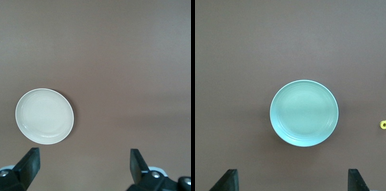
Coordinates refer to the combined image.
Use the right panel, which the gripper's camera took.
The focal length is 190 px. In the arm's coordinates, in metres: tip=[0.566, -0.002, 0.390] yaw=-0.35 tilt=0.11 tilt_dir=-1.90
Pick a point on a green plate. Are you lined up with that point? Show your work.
Green plate: at (304, 113)
Going straight down, the gripper lands at: (301, 98)
Gap right in the image ≈ 0.007 m
Gap up in the image ≈ -0.044 m
Image right, in the arm's axes = (cos(yaw), sin(yaw)) = (cos(-0.35), sin(-0.35)) = (0.939, -0.343)
Image up, in the arm's axes = (-sin(yaw), cos(yaw)) = (0.343, 0.939)
Move = gap right × image right + gap up × image up = 0.007 × (0.939, -0.343) + (-0.044) × (0.343, 0.939) = (-0.009, -0.044) m
Goal = tip + move = (0.566, -0.002) + (-0.009, -0.044) = (0.557, -0.046) m
Distance to move = √((-0.009)² + (-0.044)²) = 0.045 m
Lined up (within 0.02 m)? 0.045 ≥ 0.02, so no
